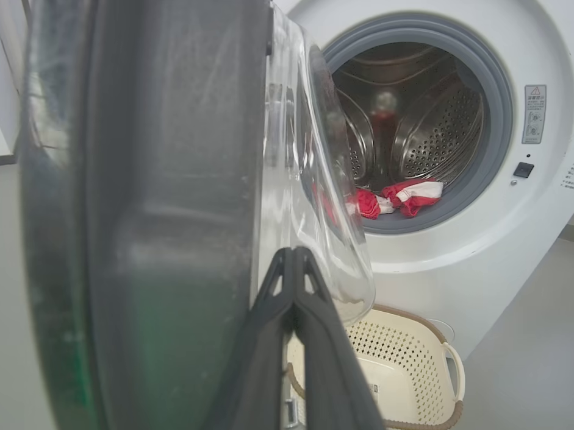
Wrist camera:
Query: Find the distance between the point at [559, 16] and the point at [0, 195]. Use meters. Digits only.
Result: 1.595
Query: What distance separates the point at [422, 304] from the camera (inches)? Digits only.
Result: 23.2
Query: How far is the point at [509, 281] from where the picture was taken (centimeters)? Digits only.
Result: 51.4
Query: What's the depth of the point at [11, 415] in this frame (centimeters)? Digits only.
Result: 50.3
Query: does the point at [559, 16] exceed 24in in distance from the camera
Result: No.
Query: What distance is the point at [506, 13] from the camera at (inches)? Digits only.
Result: 13.2
